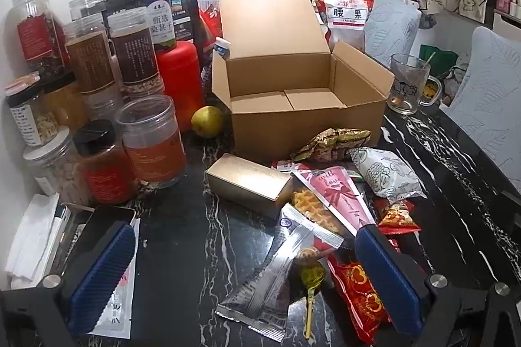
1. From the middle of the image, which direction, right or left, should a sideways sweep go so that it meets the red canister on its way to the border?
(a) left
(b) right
(a)
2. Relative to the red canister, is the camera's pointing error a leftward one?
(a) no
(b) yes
(a)
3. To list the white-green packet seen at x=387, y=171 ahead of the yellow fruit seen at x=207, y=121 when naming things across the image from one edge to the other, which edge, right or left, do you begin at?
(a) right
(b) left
(a)
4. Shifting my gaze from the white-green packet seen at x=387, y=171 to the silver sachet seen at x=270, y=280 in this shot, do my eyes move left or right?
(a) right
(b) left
(b)
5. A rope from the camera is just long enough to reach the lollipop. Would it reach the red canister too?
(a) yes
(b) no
(b)
